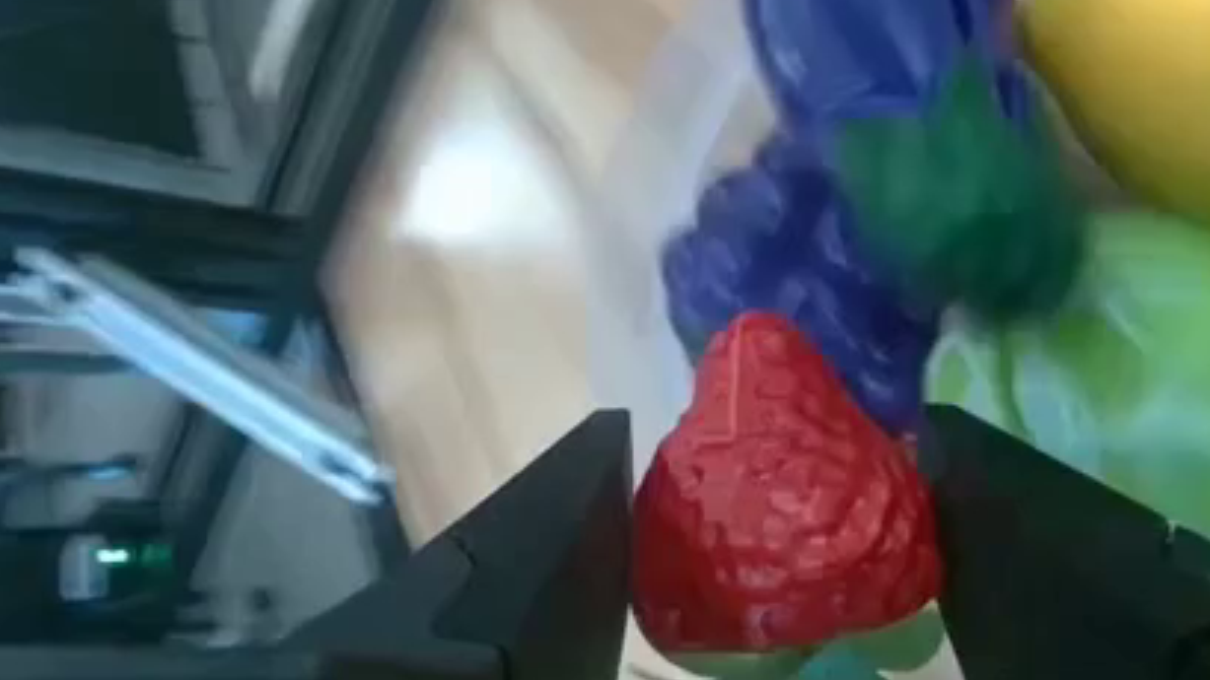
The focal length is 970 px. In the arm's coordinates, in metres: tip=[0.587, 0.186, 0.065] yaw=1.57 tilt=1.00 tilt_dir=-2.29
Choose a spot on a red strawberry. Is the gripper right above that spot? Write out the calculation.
Red strawberry: pixel (788, 557)
Where the gripper would land: (777, 441)
Error right in the picture ≈ 0.012 m
Error up in the picture ≈ -0.012 m
Picture right, in the arm's axes = (cos(yaw), sin(yaw)) = (cos(1.57), sin(1.57)) = (0.001, 1.000)
Picture up, in the arm's axes = (-sin(yaw), cos(yaw)) = (-1.000, 0.001)
Move = error right × picture right + error up × picture up = 0.012 × (0.001, 1.000) + (-0.012) × (-1.000, 0.001) = (0.012, 0.012) m
Goal = tip + move = (0.587, 0.186) + (0.012, 0.012) = (0.599, 0.198) m
Length of the move = √(0.012² + 0.012²) = 0.017 m
Lined up (within 0.02 m)? 0.017 < 0.02, so yes
